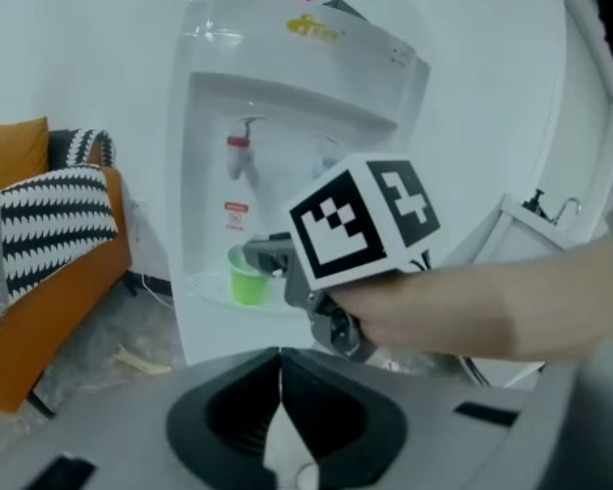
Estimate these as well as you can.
### Estimate the distance that separates point (448, 167) and point (186, 190). Measure in mm. Just the number.
740

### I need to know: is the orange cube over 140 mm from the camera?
can't see any orange cube

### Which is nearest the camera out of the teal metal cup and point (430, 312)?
not in view

### Can you estimate how far point (290, 218) is from the cup at (247, 277) in mm? Just the number.
151

